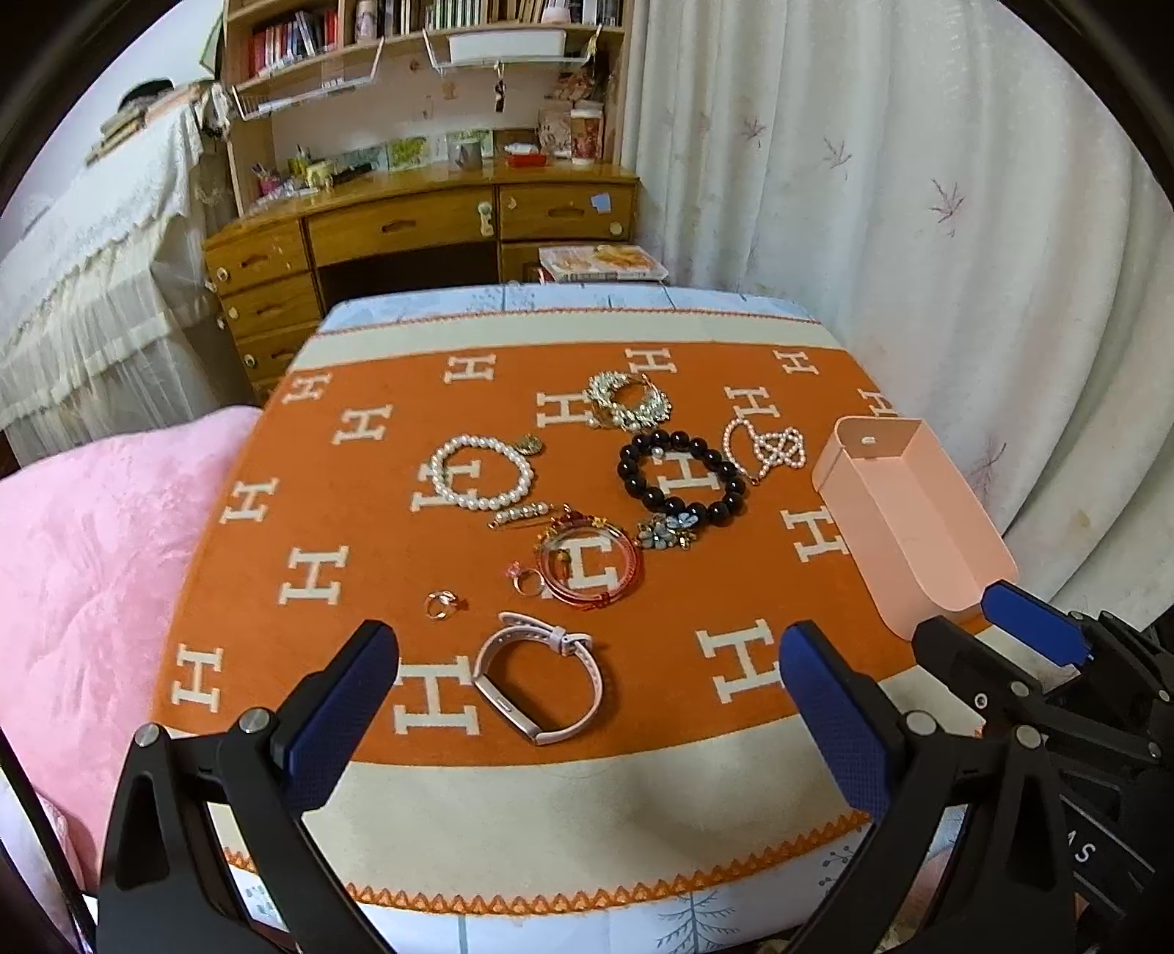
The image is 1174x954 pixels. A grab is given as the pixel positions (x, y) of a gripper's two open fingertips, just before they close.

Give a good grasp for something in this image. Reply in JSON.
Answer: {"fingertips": [[459, 694], [619, 671]]}

